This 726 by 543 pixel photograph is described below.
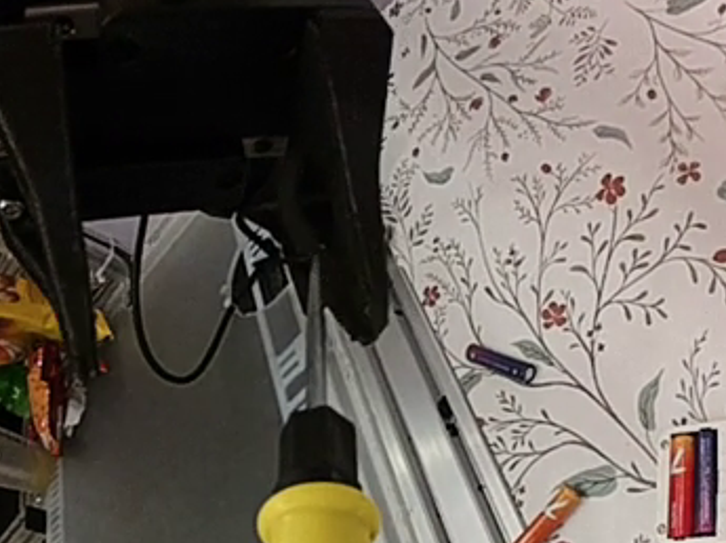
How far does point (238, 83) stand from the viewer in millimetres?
179

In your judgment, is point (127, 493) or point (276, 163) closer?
point (276, 163)

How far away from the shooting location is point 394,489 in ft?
1.271

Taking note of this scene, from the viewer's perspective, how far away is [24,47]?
0.141 m

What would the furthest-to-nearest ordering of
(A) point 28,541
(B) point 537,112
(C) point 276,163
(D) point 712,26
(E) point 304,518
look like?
(A) point 28,541
(B) point 537,112
(D) point 712,26
(C) point 276,163
(E) point 304,518

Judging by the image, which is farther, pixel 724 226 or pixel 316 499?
pixel 724 226

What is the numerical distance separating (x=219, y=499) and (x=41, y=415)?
12.40 inches

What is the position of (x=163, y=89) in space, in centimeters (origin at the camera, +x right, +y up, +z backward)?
(-5.0, 4.7, -17.4)

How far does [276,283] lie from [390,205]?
0.382 ft

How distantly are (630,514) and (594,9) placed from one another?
0.323m

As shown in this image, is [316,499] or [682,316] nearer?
[316,499]

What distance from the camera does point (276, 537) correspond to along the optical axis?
99 mm

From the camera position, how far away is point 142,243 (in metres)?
0.784

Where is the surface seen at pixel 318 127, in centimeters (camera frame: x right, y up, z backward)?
(-1.0, 3.4, -16.7)

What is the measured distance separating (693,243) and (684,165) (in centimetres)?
4.7

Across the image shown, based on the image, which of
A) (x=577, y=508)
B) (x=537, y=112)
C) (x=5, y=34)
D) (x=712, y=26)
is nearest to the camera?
(x=5, y=34)

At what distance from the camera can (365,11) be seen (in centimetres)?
17.3

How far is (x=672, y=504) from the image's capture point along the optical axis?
0.867ft

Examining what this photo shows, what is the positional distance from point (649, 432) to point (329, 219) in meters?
0.211

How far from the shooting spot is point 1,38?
0.140 metres

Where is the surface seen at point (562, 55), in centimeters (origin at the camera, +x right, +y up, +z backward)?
(13.2, 14.3, -44.9)

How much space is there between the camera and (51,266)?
0.140 m

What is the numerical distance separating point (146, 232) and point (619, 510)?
0.636m
